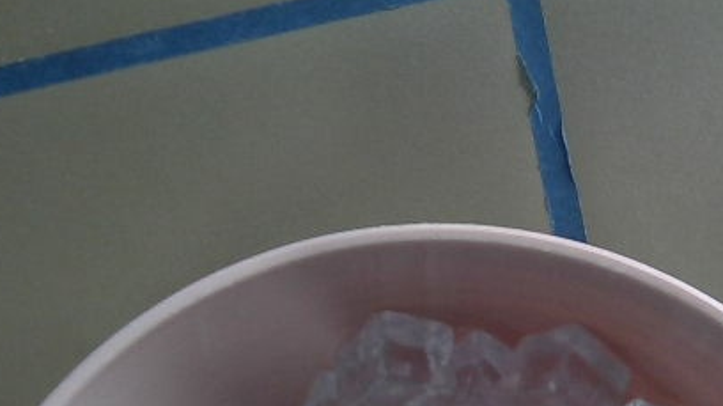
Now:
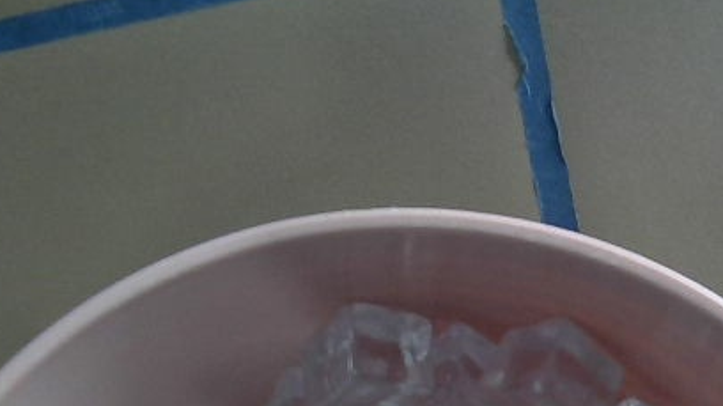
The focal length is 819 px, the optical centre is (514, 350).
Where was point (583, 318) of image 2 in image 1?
[593, 323]
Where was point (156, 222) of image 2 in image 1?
[195, 240]
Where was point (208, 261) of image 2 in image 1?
[259, 272]
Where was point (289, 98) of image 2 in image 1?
[318, 125]
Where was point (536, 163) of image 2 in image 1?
[547, 184]
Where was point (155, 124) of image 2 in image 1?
[193, 150]
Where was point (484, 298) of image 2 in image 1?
[502, 306]
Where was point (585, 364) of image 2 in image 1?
[595, 366]
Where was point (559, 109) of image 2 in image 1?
[568, 133]
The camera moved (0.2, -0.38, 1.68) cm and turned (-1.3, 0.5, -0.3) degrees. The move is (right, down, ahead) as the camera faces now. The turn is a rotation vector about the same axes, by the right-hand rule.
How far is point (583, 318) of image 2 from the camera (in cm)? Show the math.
Same point in image 1: (593, 323)
Lens distortion: small
With the camera's turn undone = (593, 323) rotated by (1.3, -0.5, 0.3) degrees = (586, 305)
Parallax in y = 305 - 318 = -13 px
Pixels from centre = 305 - 350 = -45 px
Depth = (focal length * move down - pixels from centre * move ahead) / parallax = (819 * (-0.38) - (-45) * 1.68) / (-13) = (-311.22 - (-75.6)) / (-13) = -235.62 / (-13) = 18.1 cm
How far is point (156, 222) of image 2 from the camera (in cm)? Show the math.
Same point in image 1: (195, 240)
Lens distortion: small
With the camera's turn undone = (195, 240) rotated by (1.3, -0.5, 0.3) degrees = (186, 219)
Parallax in x = 186 - 156 = 30 px
Pixels from centre = 186 - 514 = -328 px
Depth = (focal length * move right - pixels from centre * move ahead) / parallax = (819 * 0.2 - (-328) * 1.68) / 30 = (163.8 - (-551.04)) / 30 = 714.84 / 30 = 23.8 cm
